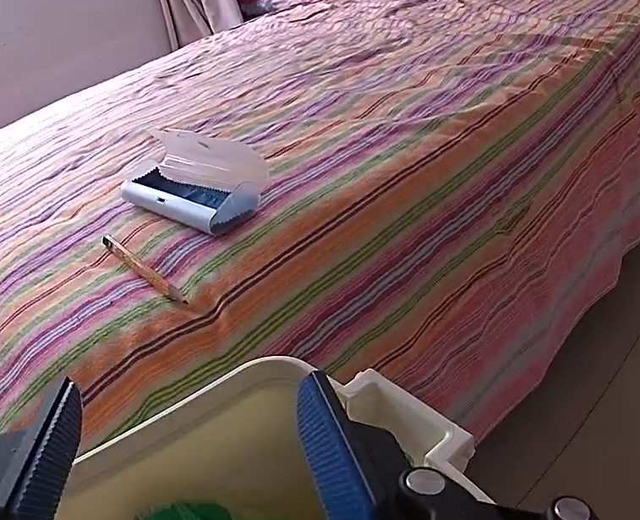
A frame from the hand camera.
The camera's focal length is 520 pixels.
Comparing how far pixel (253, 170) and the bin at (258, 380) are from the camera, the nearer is the bin at (258, 380).
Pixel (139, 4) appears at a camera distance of 254.3 centimeters.
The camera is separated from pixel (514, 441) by 68.9 centimeters.
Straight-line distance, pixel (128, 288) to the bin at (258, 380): 14.7 centimeters.
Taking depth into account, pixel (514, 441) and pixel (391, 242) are 45.1 centimeters apart.
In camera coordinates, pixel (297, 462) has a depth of 27.7 centimeters.
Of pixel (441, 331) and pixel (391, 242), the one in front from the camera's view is pixel (391, 242).
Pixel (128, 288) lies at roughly 35.9 centimeters from the camera.
